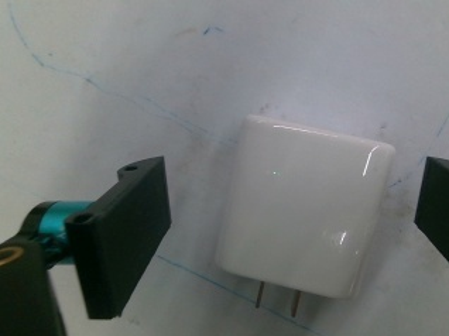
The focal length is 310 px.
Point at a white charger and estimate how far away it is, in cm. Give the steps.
Pixel: (309, 174)
Edges: (286, 286), (320, 130)
Apparent size = √((320 - 286)² + (286 - 130)²) = 160 px
Physical size ≈ 4.9 cm
Depth = focal length · physical size / apparent size = 310 · 4.9 / 160 = 9.5 cm
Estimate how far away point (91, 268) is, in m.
0.064
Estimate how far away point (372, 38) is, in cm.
10.9
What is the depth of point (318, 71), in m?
0.112
